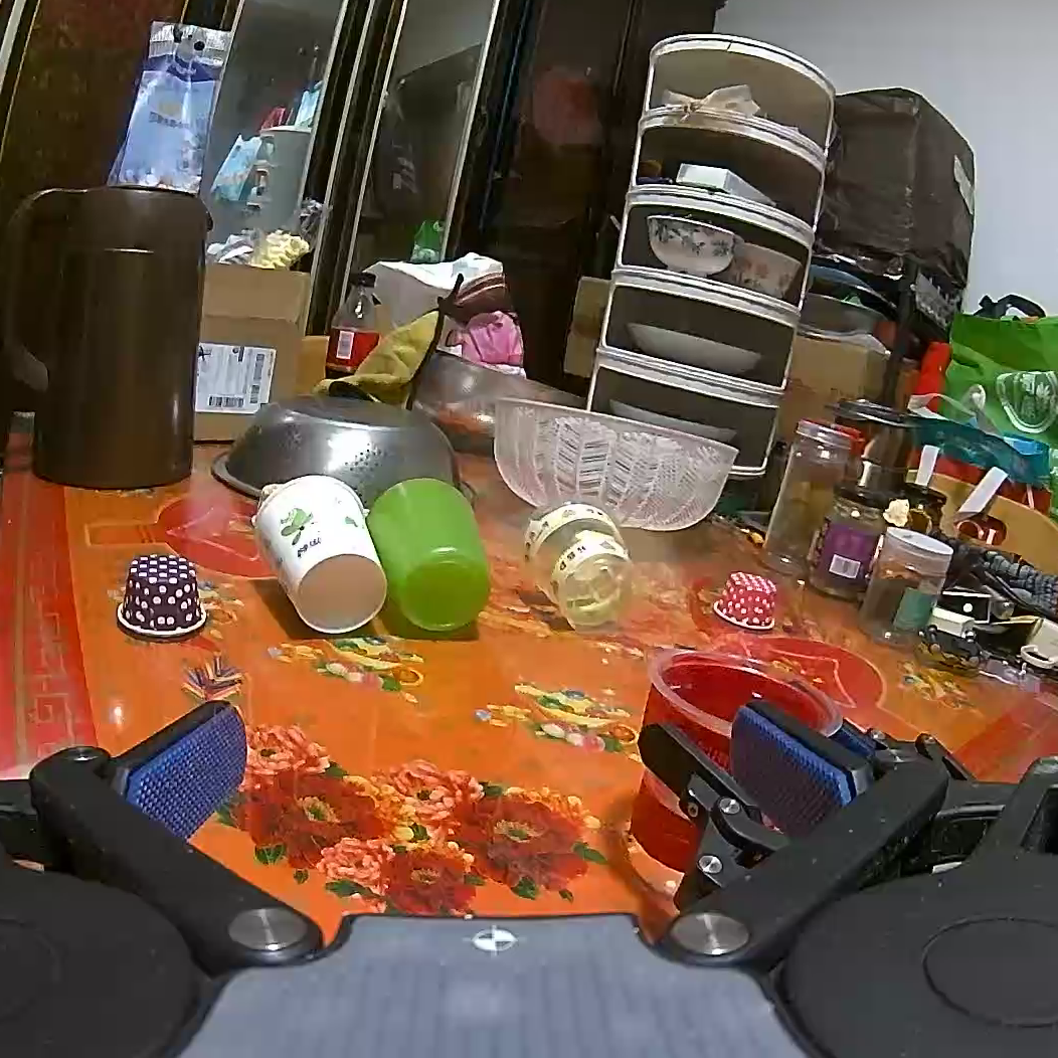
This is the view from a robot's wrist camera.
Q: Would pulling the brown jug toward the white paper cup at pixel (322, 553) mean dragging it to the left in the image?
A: no
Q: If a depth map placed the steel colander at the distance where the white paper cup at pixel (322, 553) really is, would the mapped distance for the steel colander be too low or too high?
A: too low
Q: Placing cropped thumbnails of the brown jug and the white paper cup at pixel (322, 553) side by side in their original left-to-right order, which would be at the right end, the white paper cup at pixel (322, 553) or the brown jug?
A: the white paper cup
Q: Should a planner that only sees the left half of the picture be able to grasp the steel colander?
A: yes
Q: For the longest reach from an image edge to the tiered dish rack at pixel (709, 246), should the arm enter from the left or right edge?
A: left
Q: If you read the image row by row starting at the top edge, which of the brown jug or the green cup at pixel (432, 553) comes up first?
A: the brown jug
